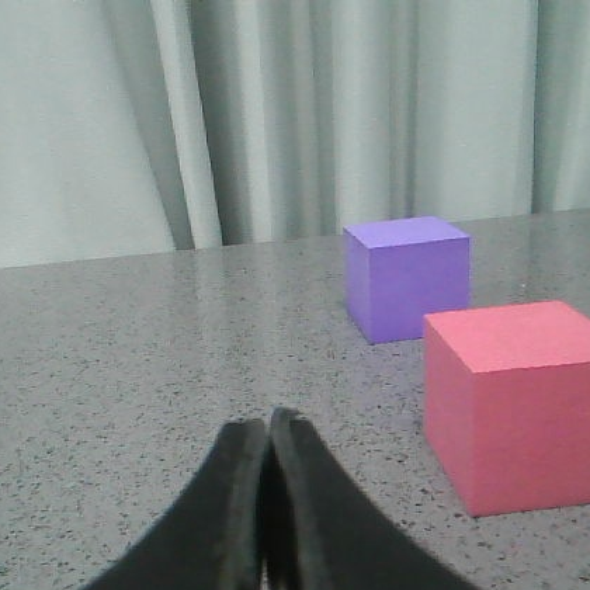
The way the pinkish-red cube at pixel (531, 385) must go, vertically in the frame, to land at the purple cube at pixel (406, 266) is up.
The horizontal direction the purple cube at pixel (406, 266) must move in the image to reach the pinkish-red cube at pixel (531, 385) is right.
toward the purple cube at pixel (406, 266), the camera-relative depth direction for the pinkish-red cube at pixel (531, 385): farther
